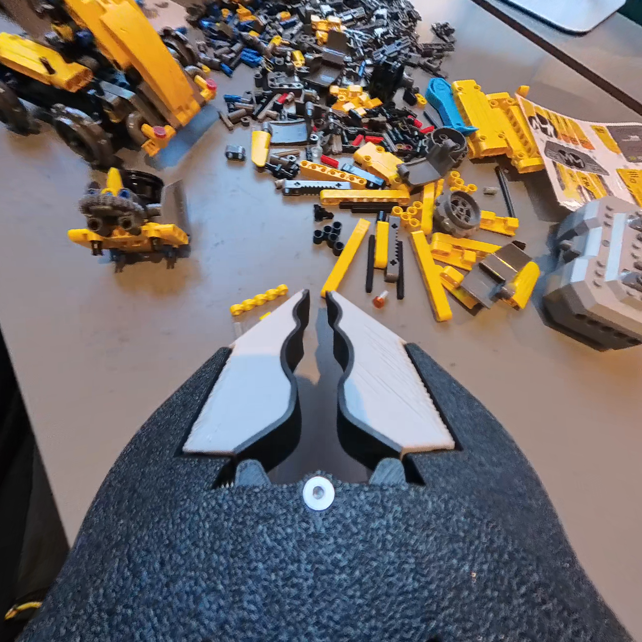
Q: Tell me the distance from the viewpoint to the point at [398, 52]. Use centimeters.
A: 27.9
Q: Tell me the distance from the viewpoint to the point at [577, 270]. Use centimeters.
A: 16.9
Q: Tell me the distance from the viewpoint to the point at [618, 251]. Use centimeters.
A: 16.9
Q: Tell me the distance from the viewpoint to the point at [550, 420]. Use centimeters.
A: 16.4
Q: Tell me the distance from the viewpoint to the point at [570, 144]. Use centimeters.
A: 24.8
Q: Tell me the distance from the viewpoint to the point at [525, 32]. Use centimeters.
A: 34.0
